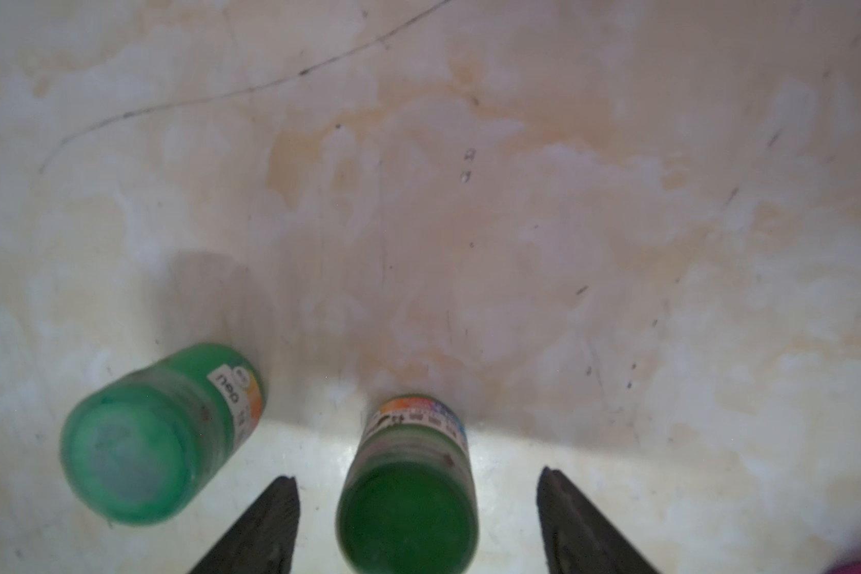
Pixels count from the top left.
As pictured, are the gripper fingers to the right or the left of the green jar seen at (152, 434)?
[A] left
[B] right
[B]
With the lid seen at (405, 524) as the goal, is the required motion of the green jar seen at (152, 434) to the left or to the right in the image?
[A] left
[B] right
[B]
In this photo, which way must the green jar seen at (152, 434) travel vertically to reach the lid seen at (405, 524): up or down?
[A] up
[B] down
[B]
